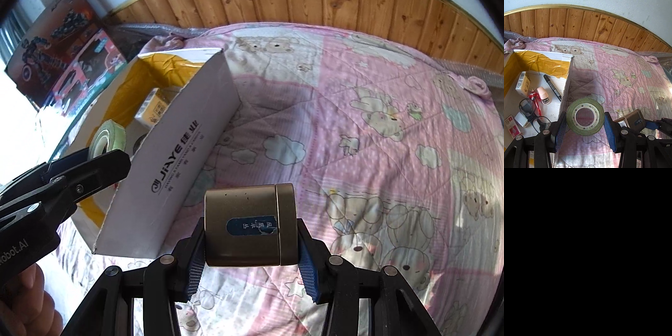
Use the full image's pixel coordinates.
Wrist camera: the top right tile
1. Is the green tape roll @ (585, 116) set back farther from the camera than the white cardboard box @ (566, 83)? Return a boolean.
true
2. Is pixel (644, 52) set back farther from the camera than the pink bear-print quilt @ (623, 77)? Return a boolean.
true
3. Is the black marker @ (552, 85) set back farther from the camera than the yellow carton @ (523, 83)? Return a boolean.
true
4. Is pixel (565, 133) set back farther from the camera than pixel (554, 62)? Return a boolean.
false
5. Is pixel (633, 38) set back farther from the camera than pixel (514, 82)? Return a boolean.
true
6. Is pixel (626, 130) set back farther from the camera than pixel (566, 47)? Return a boolean.
false
7. How far does the black marker @ (552, 85) sit from the white cardboard box @ (566, 83)?
12 centimeters
8. Can you measure the pink bear-print quilt @ (623, 77) to the green tape roll @ (585, 116)?
28 centimeters
